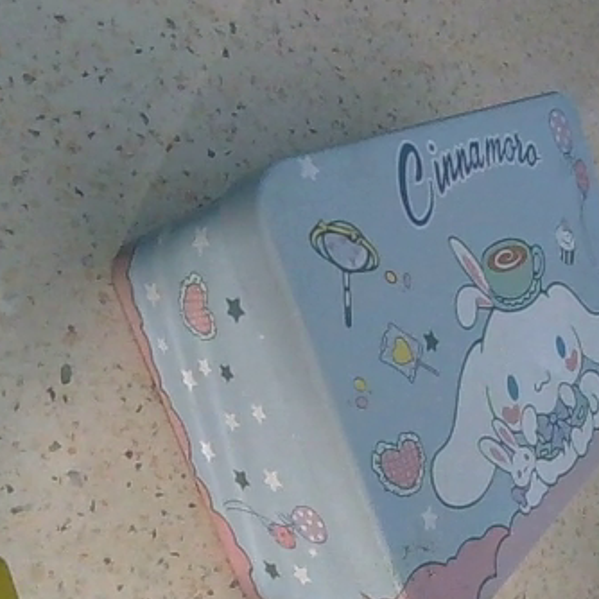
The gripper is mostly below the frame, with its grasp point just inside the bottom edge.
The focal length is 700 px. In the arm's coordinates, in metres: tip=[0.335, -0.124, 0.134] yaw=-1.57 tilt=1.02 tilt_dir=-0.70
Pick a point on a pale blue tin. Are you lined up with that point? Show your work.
Pale blue tin: pixel (386, 359)
Going straight down, the gripper lands at: (13, 553)
Offset right in the image ≈ 0.056 m
Offset up in the image ≈ 0.047 m
Image right, in the arm's axes = (cos(yaw), sin(yaw)) = (cos(-1.57), sin(-1.57)) = (0.001, -1.000)
Image up, in the arm's axes = (-sin(yaw), cos(yaw)) = (1.000, 0.001)
Move = offset right × image right + offset up × image up = 0.056 × (0.001, -1.000) + 0.047 × (1.000, 0.001) = (0.047, -0.056) m
New position = tip + move = (0.335, -0.124) + (0.047, -0.056) = (0.382, -0.180) m
Distance to move = √(0.047² + (-0.056)²) = 0.073 m
Lined up (within 0.02 m)? 0.073 ≥ 0.02, so no
